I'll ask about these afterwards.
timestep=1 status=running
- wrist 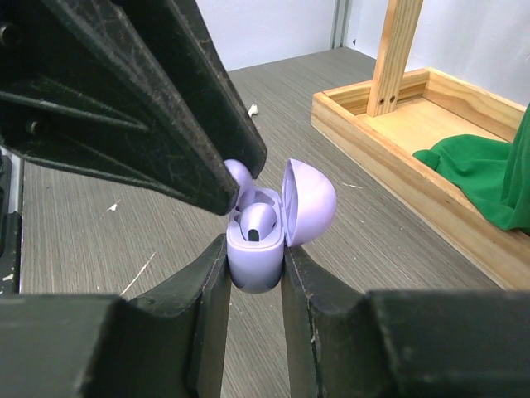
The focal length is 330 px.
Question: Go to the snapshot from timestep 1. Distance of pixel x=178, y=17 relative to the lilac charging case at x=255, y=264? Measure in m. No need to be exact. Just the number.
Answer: 0.08

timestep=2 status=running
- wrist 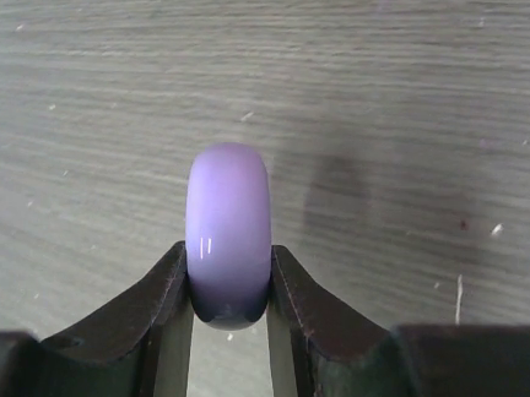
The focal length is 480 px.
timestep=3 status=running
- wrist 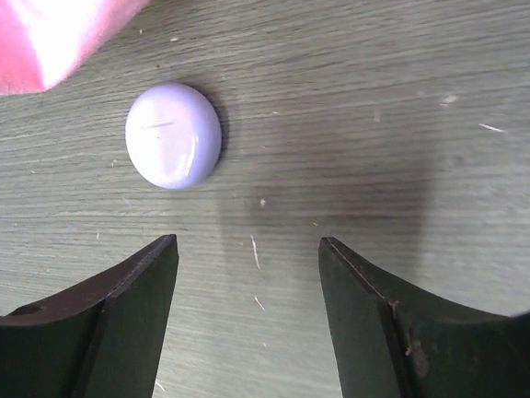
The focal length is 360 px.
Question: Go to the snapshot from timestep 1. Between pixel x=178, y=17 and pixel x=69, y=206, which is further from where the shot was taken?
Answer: pixel x=69, y=206

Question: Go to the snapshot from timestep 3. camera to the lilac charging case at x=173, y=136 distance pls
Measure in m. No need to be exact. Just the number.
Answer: 0.16

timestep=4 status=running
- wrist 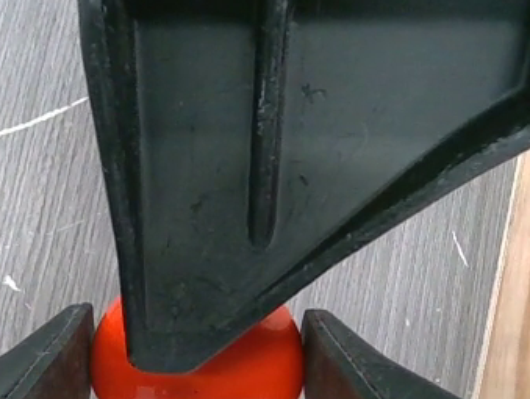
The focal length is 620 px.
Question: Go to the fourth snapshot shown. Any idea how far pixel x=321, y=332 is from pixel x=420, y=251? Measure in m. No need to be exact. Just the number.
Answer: 0.27

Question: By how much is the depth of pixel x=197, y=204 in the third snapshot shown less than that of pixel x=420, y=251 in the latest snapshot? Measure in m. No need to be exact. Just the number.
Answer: 0.20

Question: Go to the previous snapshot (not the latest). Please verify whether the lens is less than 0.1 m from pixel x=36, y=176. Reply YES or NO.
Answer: NO

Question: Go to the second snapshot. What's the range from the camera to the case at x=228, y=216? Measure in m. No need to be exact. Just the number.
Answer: 0.11

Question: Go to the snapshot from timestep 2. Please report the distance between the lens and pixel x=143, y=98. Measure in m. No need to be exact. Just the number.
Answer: 0.21

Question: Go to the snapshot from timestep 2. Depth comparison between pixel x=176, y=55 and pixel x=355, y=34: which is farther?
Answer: pixel x=176, y=55

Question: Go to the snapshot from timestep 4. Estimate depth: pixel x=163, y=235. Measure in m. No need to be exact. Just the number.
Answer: 0.10

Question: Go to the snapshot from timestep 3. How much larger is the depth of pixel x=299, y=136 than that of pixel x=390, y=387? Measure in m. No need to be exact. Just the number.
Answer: 0.08

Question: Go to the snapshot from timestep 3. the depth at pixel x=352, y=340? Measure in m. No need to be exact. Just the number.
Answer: 0.10

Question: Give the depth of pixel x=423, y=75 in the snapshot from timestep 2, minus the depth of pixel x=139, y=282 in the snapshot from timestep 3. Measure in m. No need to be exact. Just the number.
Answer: 0.05

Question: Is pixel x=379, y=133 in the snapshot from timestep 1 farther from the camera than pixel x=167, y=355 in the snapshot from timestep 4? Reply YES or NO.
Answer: YES

